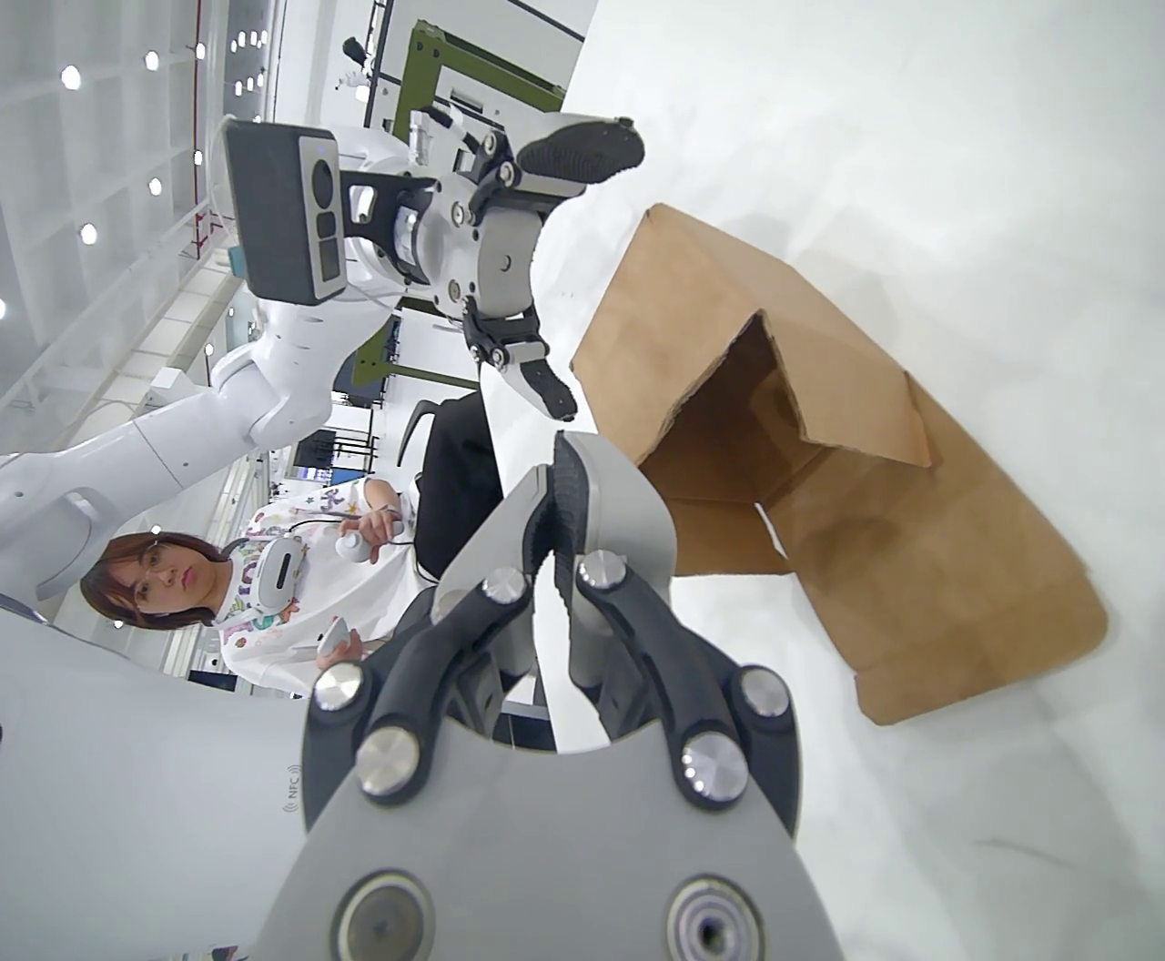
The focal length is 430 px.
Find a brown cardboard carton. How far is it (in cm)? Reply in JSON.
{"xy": [952, 571], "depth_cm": 13.1}
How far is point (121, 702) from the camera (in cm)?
31.0
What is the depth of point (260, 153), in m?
0.147
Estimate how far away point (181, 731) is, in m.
0.334
